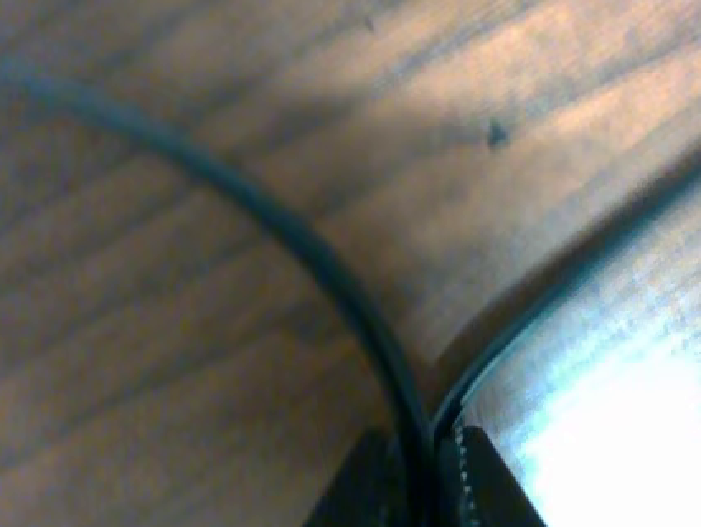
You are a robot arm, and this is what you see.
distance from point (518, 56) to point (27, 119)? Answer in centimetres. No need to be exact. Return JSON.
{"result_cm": 9}

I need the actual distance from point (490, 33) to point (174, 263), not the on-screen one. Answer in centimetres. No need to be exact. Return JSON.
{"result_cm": 7}

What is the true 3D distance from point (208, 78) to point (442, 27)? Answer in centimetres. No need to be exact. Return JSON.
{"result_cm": 4}

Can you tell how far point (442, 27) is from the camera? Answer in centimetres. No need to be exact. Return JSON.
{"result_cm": 9}

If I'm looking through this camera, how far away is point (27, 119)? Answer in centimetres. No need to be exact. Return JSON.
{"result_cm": 10}

